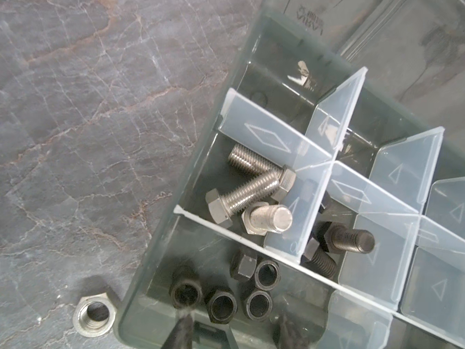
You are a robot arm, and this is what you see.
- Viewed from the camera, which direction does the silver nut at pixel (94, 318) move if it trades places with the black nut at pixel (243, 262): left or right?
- Right
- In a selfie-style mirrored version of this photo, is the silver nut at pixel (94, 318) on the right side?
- Yes
